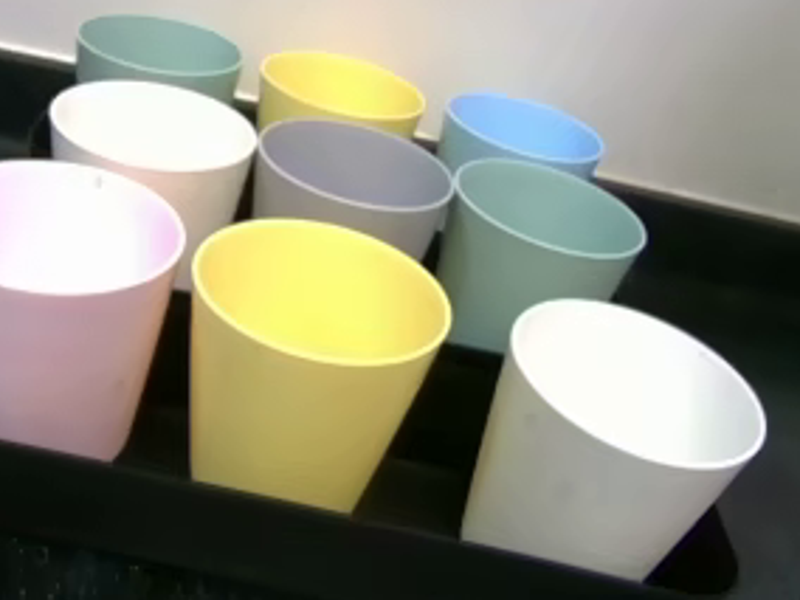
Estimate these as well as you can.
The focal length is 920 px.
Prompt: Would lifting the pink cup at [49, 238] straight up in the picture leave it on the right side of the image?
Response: No

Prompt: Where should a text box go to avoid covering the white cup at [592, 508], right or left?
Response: Left

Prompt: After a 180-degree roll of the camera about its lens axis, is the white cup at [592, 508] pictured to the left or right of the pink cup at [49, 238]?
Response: Left

